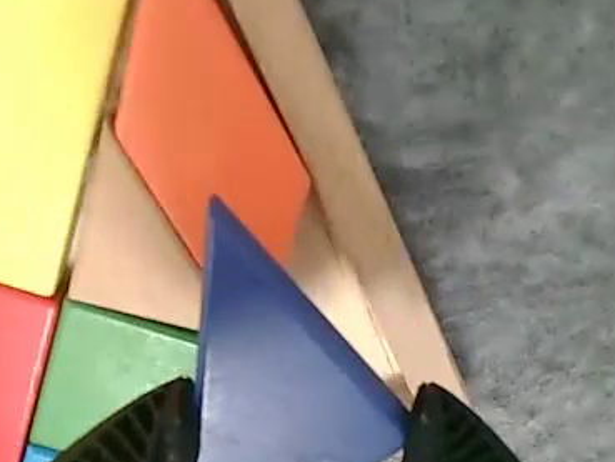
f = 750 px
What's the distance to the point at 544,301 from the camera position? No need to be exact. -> Approx. 16 cm.
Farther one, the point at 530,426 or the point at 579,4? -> The point at 530,426.
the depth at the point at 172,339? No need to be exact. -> Approx. 15 cm.
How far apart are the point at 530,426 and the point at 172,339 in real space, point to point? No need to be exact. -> Approx. 8 cm.
